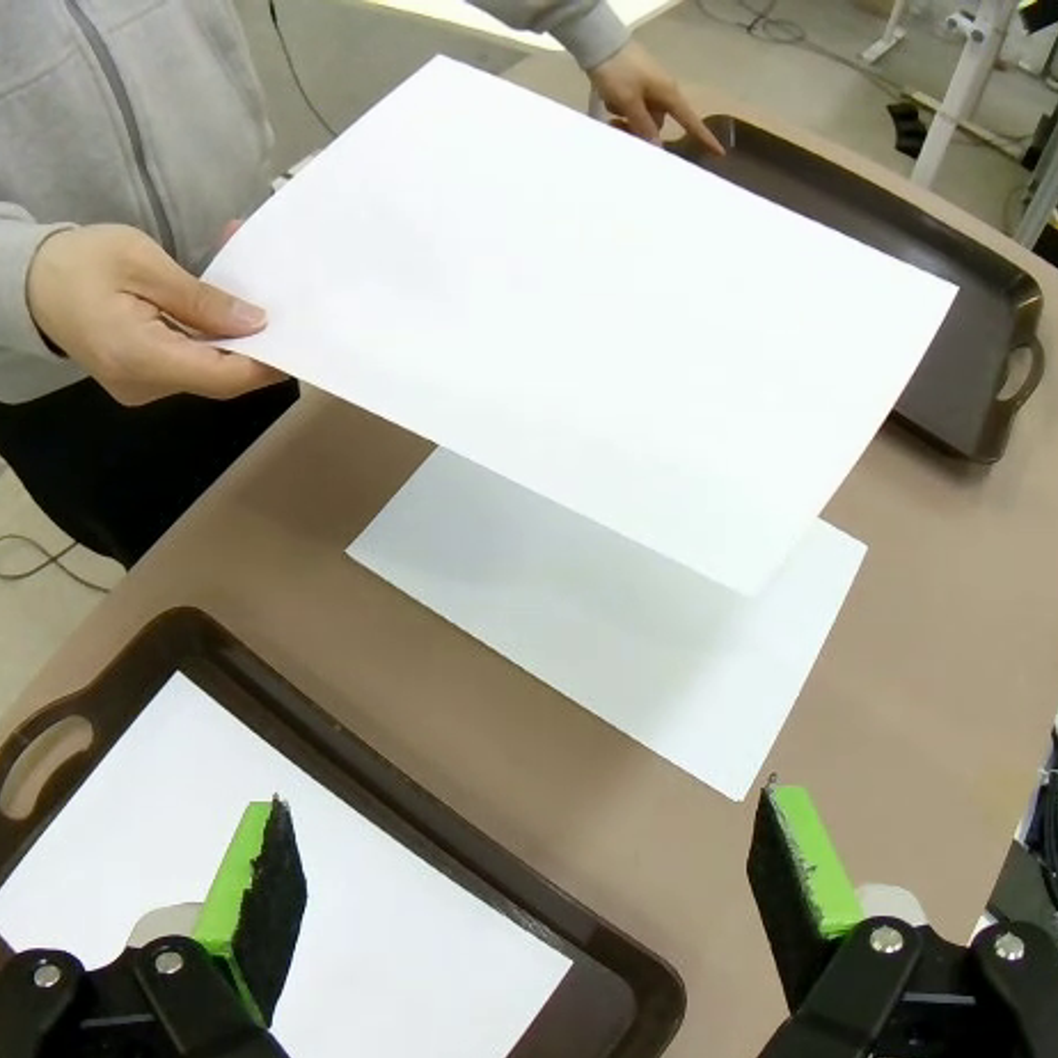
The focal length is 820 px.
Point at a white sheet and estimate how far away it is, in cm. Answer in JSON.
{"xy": [681, 662], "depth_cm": 52.0}
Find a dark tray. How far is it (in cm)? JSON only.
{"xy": [610, 1020], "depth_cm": 42.2}
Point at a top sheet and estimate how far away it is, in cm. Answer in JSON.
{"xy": [667, 353], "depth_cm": 36.2}
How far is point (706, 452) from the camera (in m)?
0.342
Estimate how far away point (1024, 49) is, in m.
2.807
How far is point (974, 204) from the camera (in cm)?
216.3
